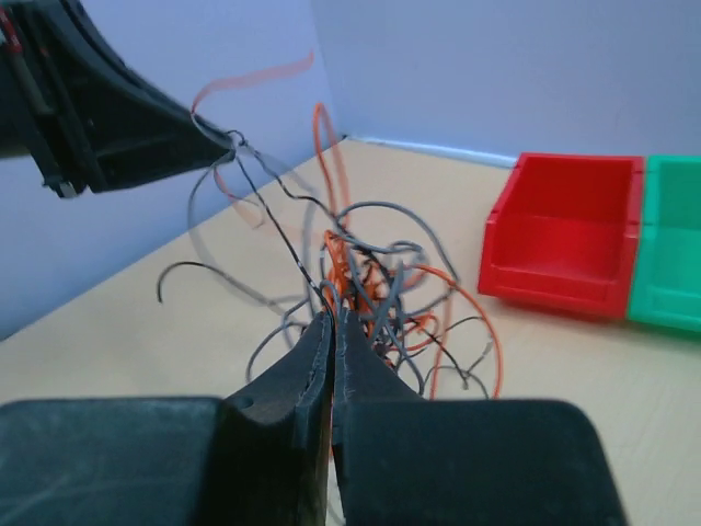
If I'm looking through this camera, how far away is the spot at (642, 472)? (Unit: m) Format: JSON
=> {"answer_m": 0.270}
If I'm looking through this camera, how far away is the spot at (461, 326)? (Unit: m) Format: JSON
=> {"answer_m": 0.389}
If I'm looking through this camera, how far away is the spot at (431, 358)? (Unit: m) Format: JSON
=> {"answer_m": 0.369}
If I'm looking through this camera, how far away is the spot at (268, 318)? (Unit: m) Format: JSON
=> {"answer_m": 0.447}
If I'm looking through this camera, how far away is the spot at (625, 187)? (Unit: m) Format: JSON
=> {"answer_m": 0.426}
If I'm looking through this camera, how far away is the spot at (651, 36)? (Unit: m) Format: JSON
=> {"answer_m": 0.444}
